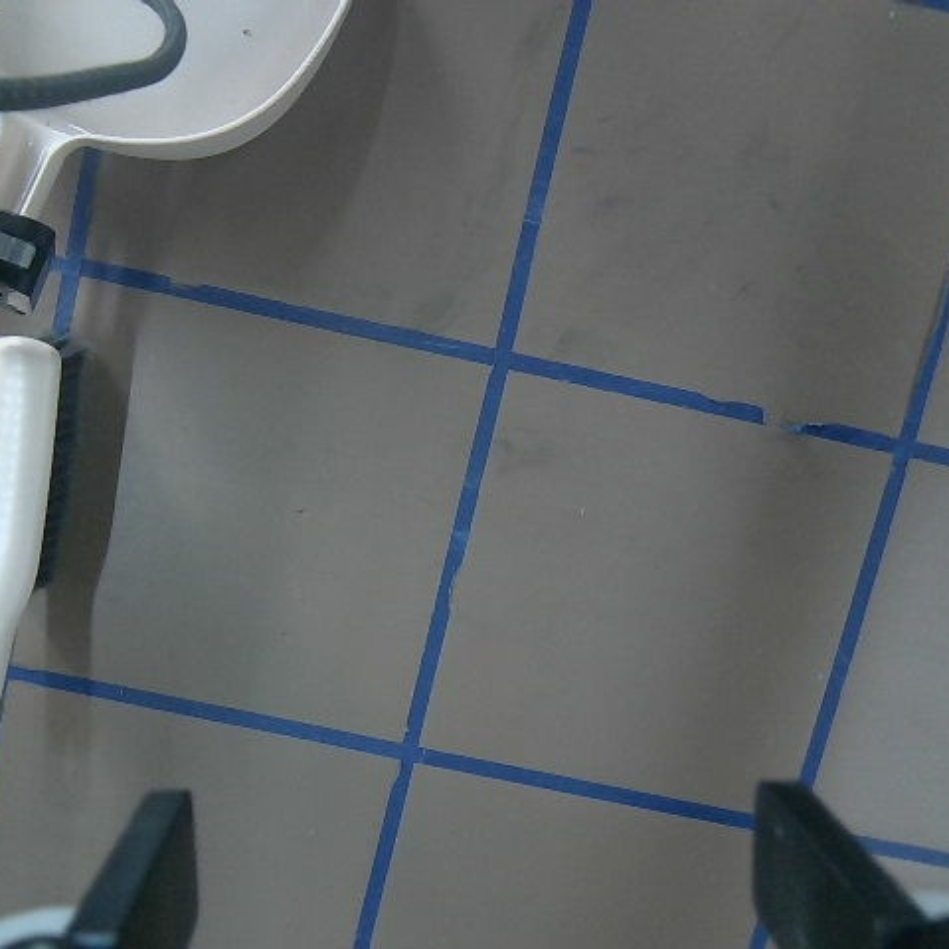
**How far would my fingertips travel in a straight line to get to the dustpan handle? Answer in a sentence.**
The straight-line distance between the gripper tips and the dustpan handle is 16.1 inches.

